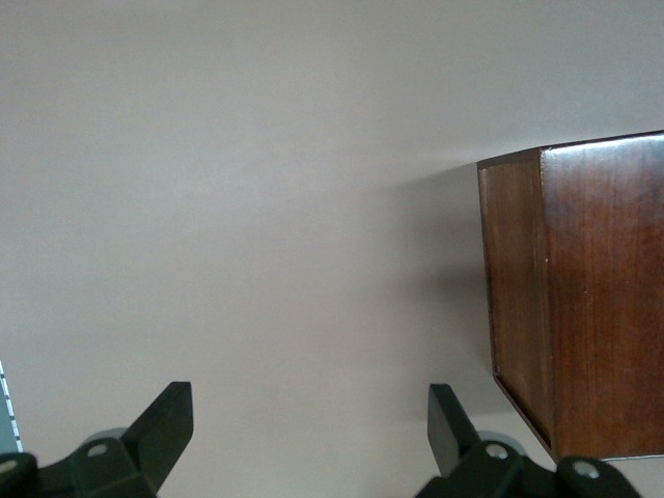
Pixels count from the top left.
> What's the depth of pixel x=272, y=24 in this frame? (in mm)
approximately 587mm
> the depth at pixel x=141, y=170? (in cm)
approximately 62.9cm
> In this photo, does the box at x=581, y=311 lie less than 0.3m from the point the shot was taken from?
no
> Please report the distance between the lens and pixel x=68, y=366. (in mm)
approximately 685mm
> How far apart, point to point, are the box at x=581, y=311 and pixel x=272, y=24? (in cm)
approximately 55.6cm
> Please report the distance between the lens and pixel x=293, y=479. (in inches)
approximately 27.4in
